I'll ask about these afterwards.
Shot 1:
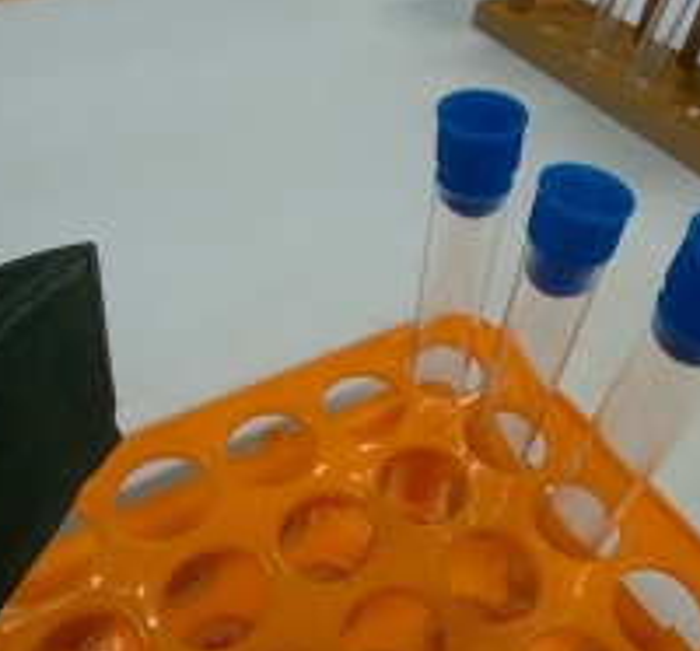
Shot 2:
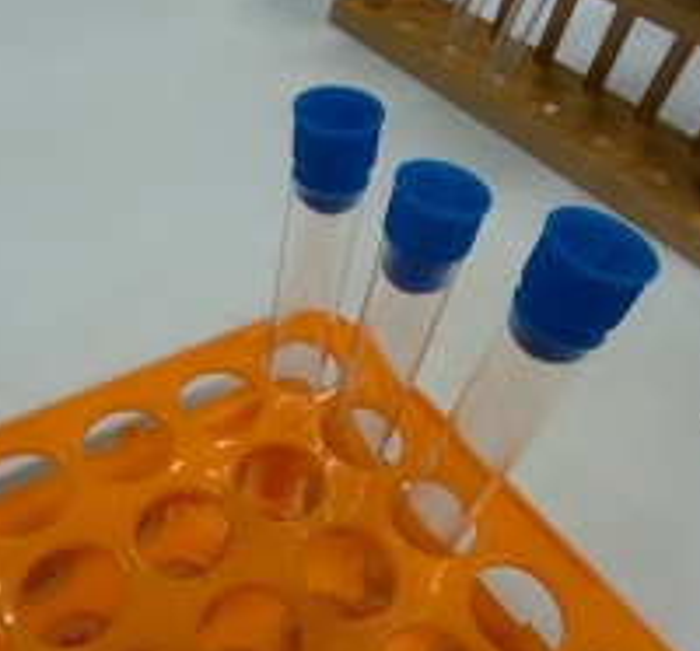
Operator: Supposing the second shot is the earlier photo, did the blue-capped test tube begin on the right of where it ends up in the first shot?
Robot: no
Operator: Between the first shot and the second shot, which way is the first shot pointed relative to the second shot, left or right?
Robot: left
